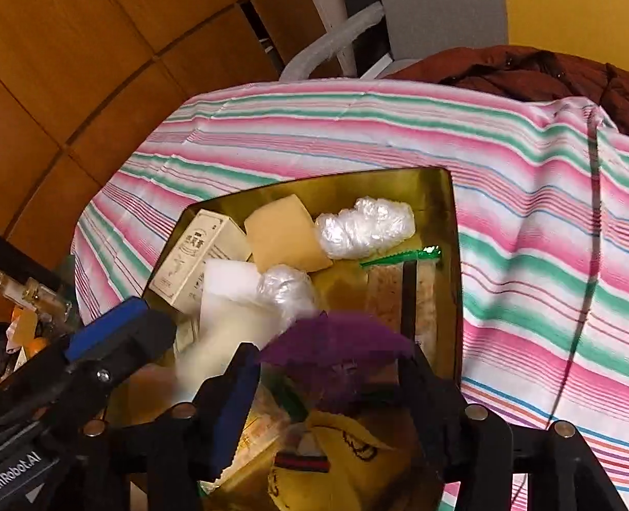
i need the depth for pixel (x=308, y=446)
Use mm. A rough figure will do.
144

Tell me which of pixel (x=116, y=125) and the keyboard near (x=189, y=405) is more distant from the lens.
No keyboard in view

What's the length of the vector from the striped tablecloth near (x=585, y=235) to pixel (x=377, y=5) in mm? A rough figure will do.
930

